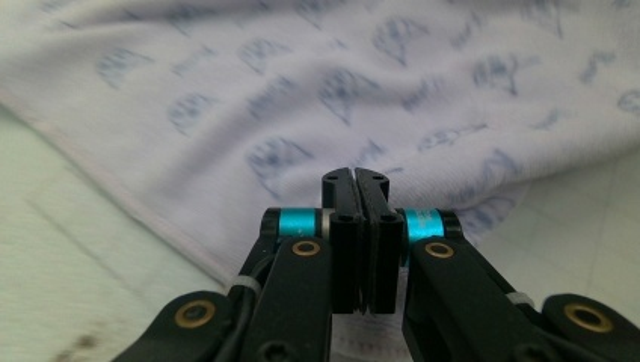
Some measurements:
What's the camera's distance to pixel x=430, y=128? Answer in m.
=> 0.155 metres
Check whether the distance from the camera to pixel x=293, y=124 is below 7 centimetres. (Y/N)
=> N
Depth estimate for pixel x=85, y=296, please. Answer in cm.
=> 12.2 centimetres
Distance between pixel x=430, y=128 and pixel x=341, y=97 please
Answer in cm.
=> 4.7 centimetres
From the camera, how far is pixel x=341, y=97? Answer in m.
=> 0.167 metres
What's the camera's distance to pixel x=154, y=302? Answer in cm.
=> 12.1 centimetres
